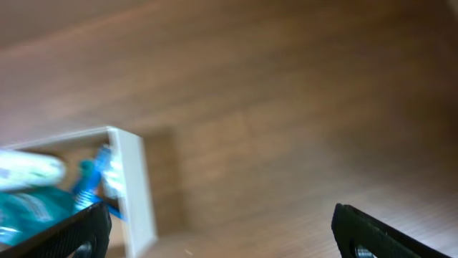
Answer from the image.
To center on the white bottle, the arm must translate left.
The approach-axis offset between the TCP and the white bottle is 203mm.
